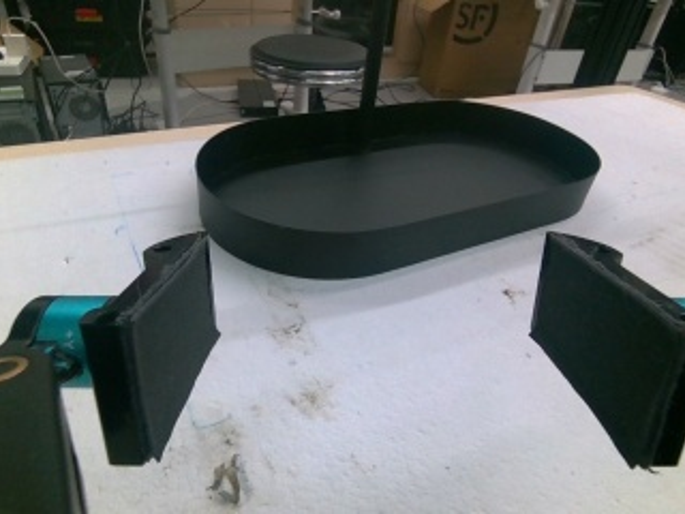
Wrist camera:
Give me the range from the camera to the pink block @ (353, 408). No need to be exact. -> No pink block in view, so I can't say.
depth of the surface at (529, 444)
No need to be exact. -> 183 mm, roughly.
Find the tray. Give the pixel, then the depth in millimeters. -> (394, 183), 347 mm
